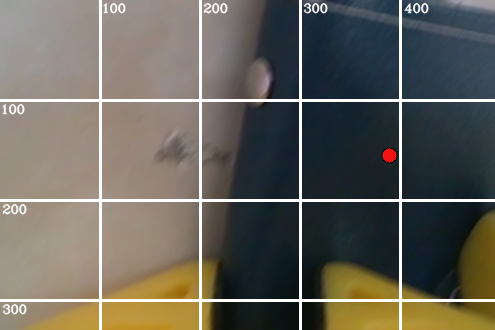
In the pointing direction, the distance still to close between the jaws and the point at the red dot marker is 5 mm.
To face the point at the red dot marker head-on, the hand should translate 19 mm right and 24 mm up.
